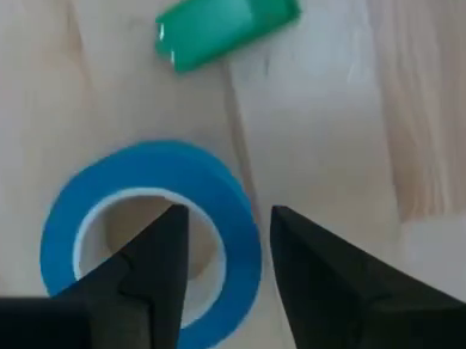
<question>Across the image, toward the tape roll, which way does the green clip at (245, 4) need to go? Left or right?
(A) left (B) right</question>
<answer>A</answer>
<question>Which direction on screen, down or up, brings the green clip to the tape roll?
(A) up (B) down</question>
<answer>B</answer>
